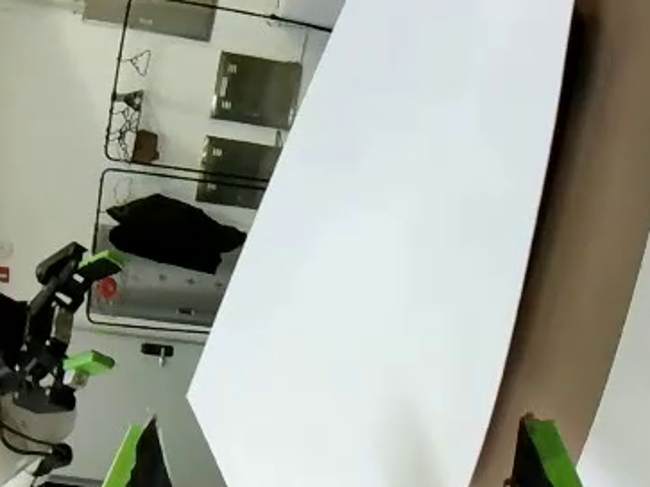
Query: How far does the spot at pixel (554, 484) lie from the point of view of this shot in feet?
Result: 0.3
Query: Camera-to-spot at pixel (108, 434) range in feet?
Result: 15.5
Query: Camera-to-spot at pixel (294, 25) range in feet?
Result: 13.5
Query: Depth check: is the spot at pixel (165, 129) in front of the spot at pixel (563, 480) from the camera's point of view? Reply YES or NO.
Result: NO.
Query: Can you tell how far the spot at pixel (199, 178) is from the camera in feet?
Result: 14.0
Query: what is distance of the spot at pixel (17, 197) to the camera
Use feet.
Result: 13.3
Query: Give an estimate of the distance between the spot at pixel (199, 178) and the spot at pixel (563, 480). Use feet.
Result: 14.0
